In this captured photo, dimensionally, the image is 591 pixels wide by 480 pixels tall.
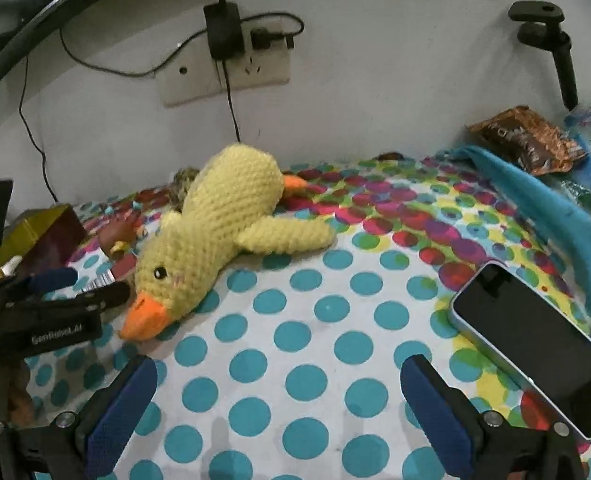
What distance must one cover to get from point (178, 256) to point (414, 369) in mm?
155

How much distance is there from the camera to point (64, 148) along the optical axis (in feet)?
1.19

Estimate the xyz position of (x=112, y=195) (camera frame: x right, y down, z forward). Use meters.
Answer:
(-0.309, -0.085, 0.424)

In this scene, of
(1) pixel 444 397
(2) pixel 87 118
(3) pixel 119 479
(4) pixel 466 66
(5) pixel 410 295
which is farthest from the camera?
(2) pixel 87 118

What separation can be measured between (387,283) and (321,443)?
4.82 inches

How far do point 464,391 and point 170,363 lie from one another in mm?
190

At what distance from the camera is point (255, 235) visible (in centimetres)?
22.1

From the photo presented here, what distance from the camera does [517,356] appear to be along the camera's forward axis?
0.427 feet

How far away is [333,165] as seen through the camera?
37.1 centimetres

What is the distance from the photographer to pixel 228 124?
1.174 feet

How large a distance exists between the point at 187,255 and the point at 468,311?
7.50 inches

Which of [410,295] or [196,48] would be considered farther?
[196,48]

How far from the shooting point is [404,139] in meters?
0.36

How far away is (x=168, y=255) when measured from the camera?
17.9 centimetres

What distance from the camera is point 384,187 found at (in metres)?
0.32

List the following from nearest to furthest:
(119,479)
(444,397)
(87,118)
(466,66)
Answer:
(444,397) < (119,479) < (466,66) < (87,118)

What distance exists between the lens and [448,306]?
0.18m

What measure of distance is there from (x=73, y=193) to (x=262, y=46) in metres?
0.42

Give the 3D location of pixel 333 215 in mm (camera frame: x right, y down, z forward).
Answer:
(37, -24, 281)

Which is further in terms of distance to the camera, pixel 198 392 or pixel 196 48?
pixel 196 48

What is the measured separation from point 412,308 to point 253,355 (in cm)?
11.2

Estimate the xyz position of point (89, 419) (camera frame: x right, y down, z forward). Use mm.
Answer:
(-57, 49, 54)

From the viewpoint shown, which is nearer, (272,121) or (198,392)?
(198,392)
